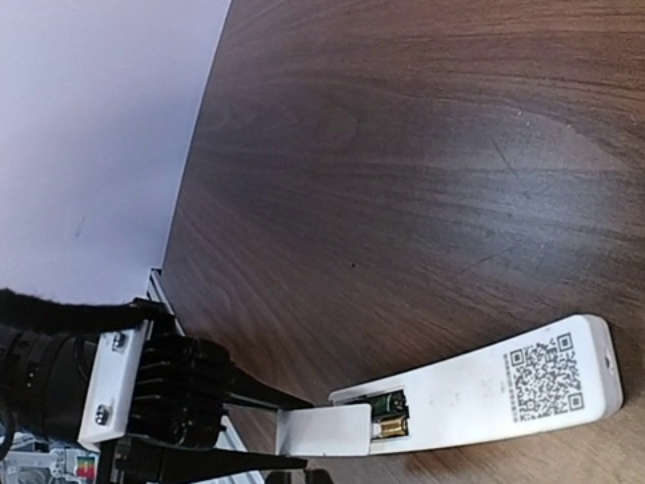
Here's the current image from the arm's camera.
1. Between the spot at pixel (63, 10) and the spot at pixel (468, 46), what's closest to the camera?
Options: the spot at pixel (63, 10) | the spot at pixel (468, 46)
the spot at pixel (468, 46)
2. Could you estimate how much farther the spot at pixel (443, 136) is from the camera than the spot at pixel (509, 39)?
Options: 3.2 cm | 0.9 cm | 1.7 cm | 0.4 cm
3.2 cm
3. The spot at pixel (184, 111) — depth?
Options: 67.4 cm | 37.9 cm | 119.9 cm | 213.2 cm
67.4 cm
4. Please determine how far apart the spot at pixel (568, 80) and the spot at pixel (547, 296) are.
Options: 4.8 cm | 2.6 cm | 8.9 cm
8.9 cm
5. Depth reading at the spot at pixel (547, 296)?
Options: 121.7 cm | 16.1 cm | 31.7 cm | 62.1 cm
16.1 cm
6. Can you tell how far the spot at pixel (568, 80) is from the camera?
Options: 10.2 cm | 26.1 cm | 6.3 cm | 16.3 cm
16.3 cm
7. I need the actual distance from the spot at pixel (63, 10) to the spot at pixel (468, 46), not the on-screen one.
Options: 89.0 cm | 63.4 cm | 45.2 cm
63.4 cm
